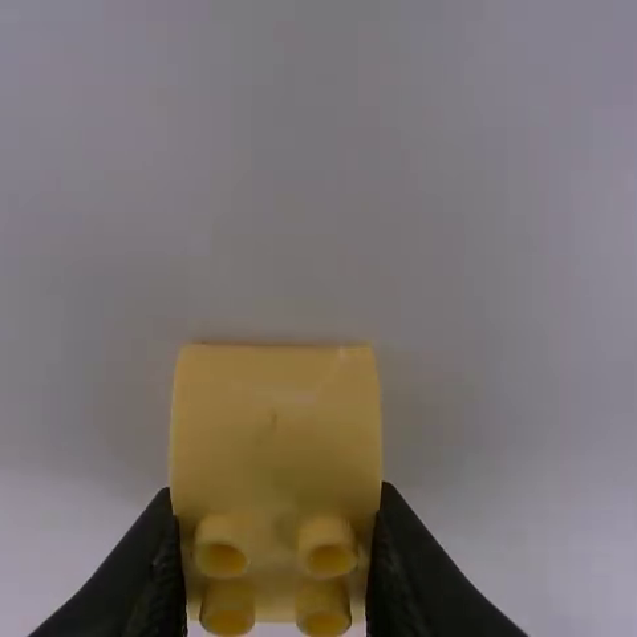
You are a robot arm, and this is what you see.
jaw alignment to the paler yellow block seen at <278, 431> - left: 0 mm; up: 25 mm
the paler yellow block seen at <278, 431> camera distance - 77 mm
